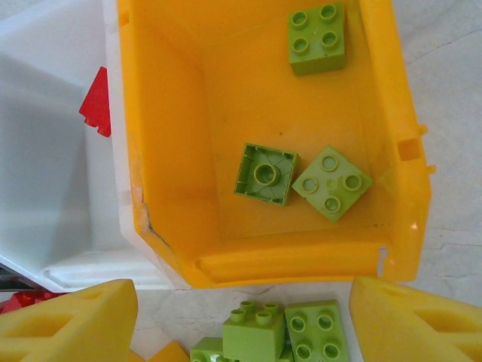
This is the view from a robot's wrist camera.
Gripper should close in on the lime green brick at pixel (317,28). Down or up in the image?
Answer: up
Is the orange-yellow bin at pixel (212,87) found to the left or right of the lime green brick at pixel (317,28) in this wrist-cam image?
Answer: left
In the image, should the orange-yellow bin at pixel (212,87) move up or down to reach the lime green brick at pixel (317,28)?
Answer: up
